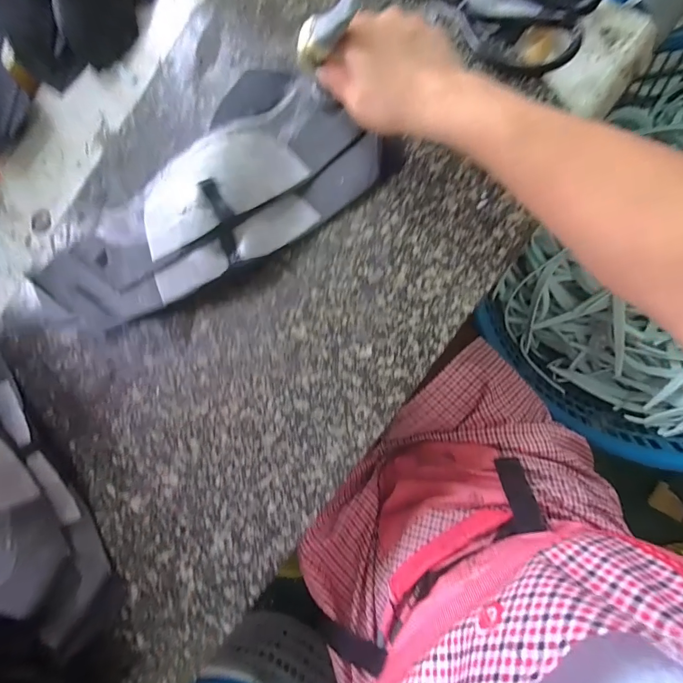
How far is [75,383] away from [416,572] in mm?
385

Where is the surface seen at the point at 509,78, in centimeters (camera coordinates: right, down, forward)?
(13.8, -21.7, 30.6)

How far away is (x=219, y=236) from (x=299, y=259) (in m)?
0.071

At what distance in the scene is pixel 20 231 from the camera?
1.381 ft

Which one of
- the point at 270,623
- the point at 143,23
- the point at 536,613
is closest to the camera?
the point at 536,613

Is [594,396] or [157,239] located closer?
[157,239]

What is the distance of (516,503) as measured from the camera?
1.167 ft

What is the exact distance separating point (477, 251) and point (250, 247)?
0.192m

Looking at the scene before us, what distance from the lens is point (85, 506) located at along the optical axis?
36.3 cm

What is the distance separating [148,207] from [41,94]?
0.824 ft

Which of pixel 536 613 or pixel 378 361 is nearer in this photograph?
pixel 536 613

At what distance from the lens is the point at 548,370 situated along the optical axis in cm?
56.7

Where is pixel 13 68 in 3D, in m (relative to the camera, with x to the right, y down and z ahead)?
(-0.358, -0.298, 0.405)

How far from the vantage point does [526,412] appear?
1.408 ft

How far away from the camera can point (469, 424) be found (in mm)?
417

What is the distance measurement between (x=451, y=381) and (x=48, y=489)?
1.373ft

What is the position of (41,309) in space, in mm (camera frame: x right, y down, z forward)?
(-310, -34, 384)

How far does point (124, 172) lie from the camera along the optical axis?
37.3 centimetres

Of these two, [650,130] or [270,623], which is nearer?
[650,130]

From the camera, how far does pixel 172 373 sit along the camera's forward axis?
1.168 ft

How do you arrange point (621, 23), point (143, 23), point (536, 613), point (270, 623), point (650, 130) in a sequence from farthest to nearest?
1. point (270, 623)
2. point (650, 130)
3. point (143, 23)
4. point (621, 23)
5. point (536, 613)

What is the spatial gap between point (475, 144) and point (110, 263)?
0.334m

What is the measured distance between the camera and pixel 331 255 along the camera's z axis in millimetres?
331
